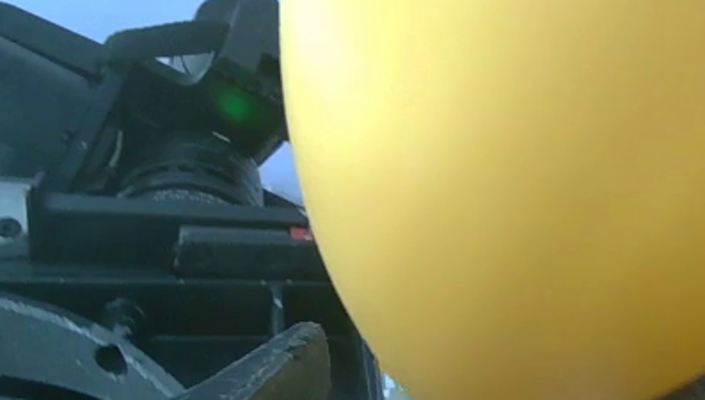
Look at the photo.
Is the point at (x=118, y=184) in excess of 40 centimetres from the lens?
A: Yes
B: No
B: No

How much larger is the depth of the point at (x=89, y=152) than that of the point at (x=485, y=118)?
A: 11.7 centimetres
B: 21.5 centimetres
B: 21.5 centimetres

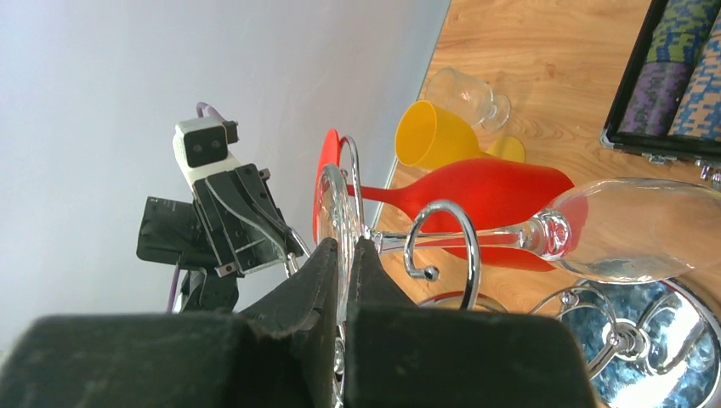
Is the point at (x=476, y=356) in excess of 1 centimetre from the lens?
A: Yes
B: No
A: Yes

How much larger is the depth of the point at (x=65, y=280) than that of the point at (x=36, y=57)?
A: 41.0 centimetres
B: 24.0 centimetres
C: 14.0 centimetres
C: 14.0 centimetres

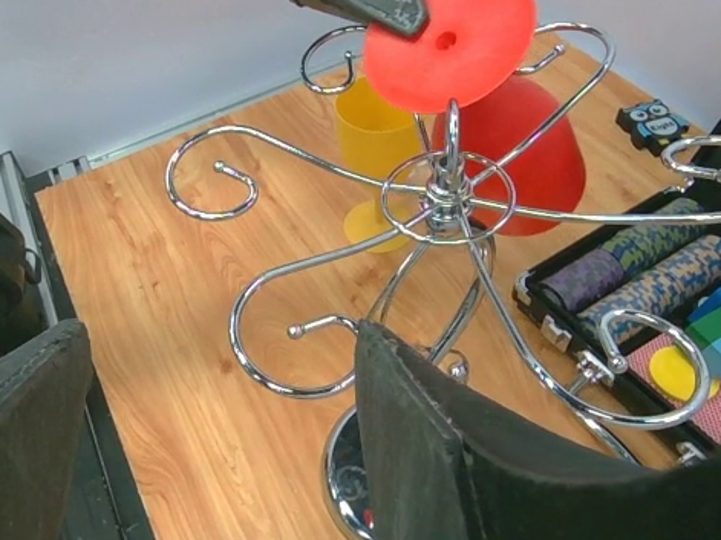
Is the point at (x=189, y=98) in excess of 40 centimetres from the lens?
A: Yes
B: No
A: Yes

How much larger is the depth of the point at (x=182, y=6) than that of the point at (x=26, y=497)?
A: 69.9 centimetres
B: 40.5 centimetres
A: 69.9 centimetres

